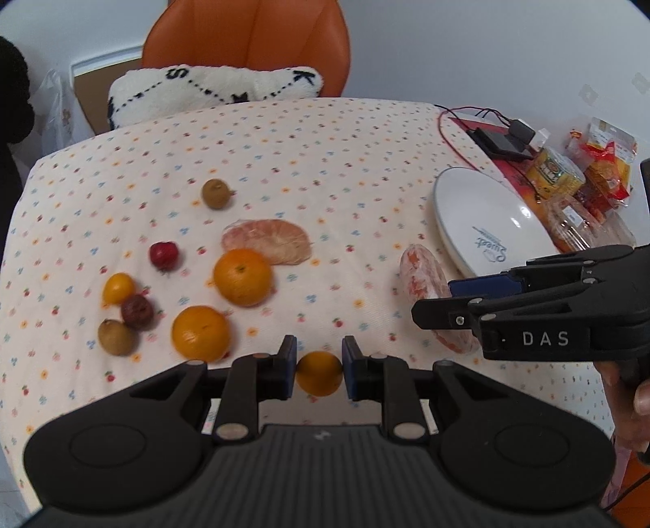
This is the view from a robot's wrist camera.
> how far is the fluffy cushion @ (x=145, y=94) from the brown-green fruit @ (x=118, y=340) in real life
21.5 inches.
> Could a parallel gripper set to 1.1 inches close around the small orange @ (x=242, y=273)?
No.
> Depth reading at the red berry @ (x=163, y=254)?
8.0 inches.
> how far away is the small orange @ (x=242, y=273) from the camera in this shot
7.8 inches.
